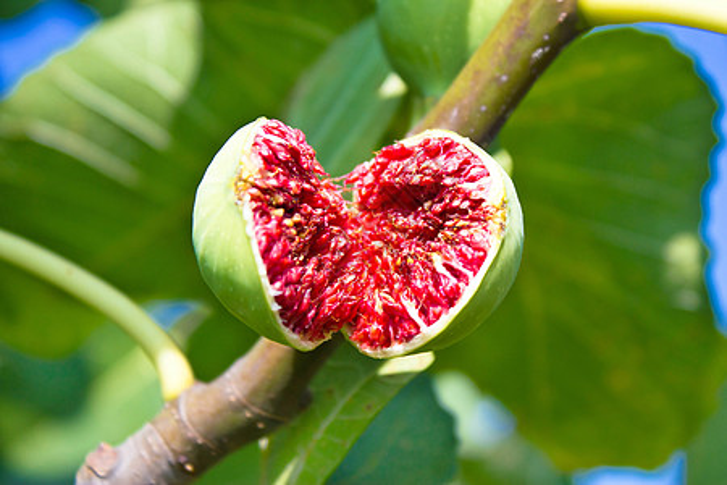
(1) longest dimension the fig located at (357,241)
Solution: 5.8 cm end to end.
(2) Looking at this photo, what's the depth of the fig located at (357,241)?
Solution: About 23.1 cm from the camera.
